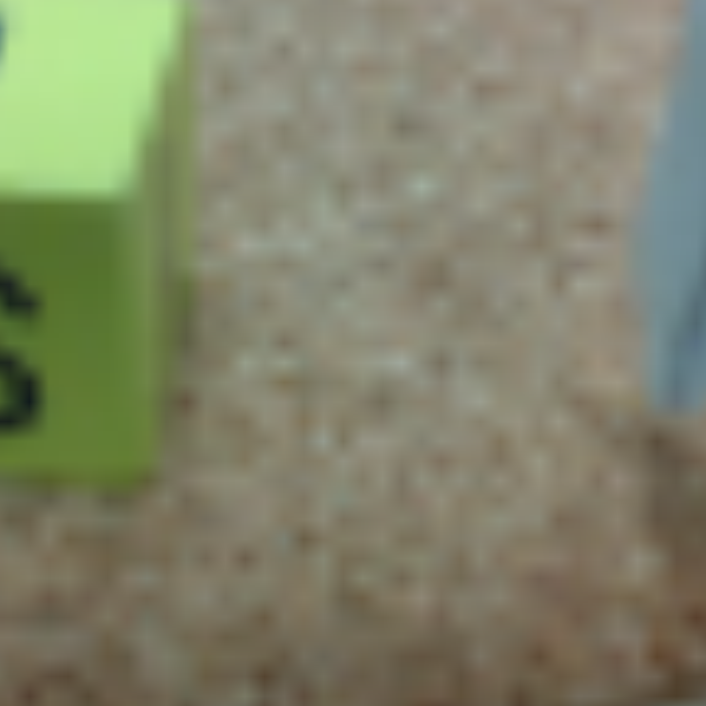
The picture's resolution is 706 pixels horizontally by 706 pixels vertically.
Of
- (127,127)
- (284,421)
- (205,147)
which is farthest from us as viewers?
(205,147)

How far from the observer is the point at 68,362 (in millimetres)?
186

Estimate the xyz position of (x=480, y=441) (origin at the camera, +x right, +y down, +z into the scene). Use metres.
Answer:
(0.012, 0.009, 0.202)

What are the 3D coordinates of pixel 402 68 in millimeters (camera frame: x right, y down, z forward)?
(6, -35, 251)

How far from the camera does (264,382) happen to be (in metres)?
0.208

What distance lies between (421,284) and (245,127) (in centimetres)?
3.5

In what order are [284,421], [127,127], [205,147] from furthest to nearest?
[205,147] > [284,421] > [127,127]

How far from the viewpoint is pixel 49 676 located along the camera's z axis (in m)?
0.178

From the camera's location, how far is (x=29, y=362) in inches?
7.32

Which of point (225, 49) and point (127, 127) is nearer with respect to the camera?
point (127, 127)

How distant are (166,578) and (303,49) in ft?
0.292

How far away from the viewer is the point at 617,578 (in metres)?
0.189

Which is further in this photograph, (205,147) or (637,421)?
(205,147)

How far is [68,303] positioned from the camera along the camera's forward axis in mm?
181

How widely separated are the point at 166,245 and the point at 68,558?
31mm

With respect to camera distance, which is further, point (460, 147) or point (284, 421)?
point (460, 147)

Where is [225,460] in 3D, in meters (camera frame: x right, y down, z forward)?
(-0.012, 0.010, 0.199)

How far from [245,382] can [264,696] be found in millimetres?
40

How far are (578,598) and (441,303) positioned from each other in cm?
4.2

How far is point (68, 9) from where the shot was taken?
194mm

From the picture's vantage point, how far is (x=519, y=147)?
239 millimetres

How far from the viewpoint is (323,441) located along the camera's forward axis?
0.660 feet
